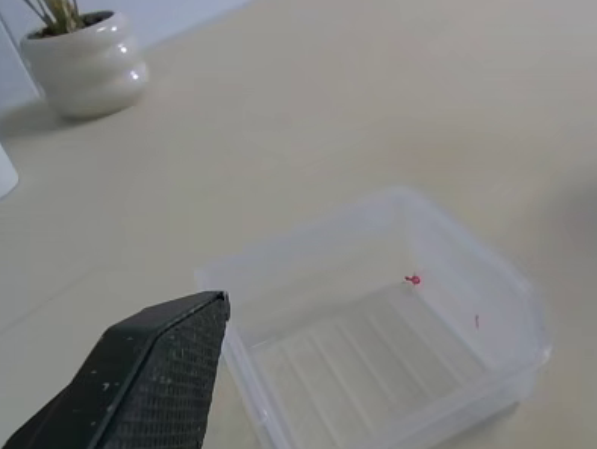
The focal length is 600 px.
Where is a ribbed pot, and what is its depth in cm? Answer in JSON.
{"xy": [90, 62], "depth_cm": 56.0}
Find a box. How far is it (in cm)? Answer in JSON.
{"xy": [388, 352], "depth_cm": 25.3}
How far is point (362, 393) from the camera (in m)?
0.235
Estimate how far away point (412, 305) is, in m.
0.274
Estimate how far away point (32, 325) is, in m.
0.320
